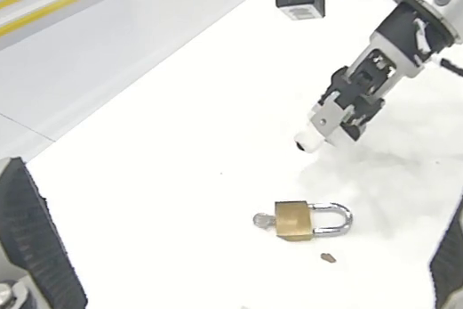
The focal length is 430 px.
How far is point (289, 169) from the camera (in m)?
0.467
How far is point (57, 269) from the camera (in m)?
0.101
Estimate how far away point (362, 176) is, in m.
0.458
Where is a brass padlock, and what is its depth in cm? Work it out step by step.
Location: (292, 221)
Opposite edges: (253, 220), (352, 220)
Size in pixels = 352 - 253 = 99 px
Physical size ≈ 9.6 cm
Depth = focal length × physical size / size in pixels = 430 × 9.6 / 99 = 41.7 cm
